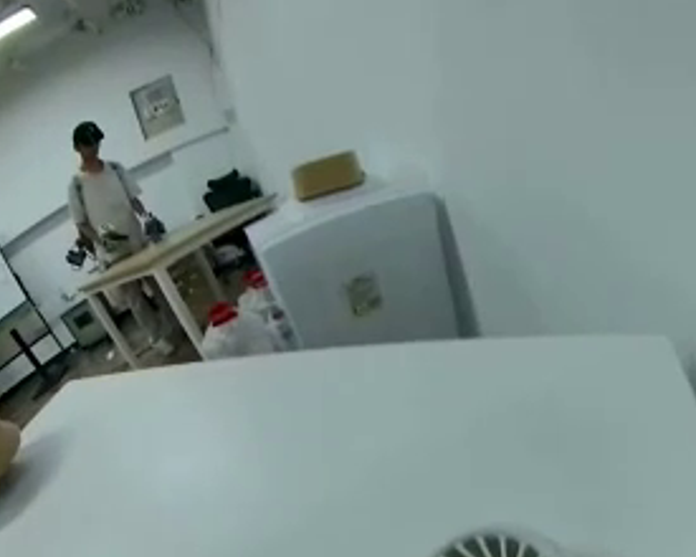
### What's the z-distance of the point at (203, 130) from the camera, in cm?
484.6 cm

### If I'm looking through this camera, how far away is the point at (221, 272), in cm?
481.4 cm

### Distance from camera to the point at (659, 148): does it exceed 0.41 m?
No

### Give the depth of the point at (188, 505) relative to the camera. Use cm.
30.4 cm

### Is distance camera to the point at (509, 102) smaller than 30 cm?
No

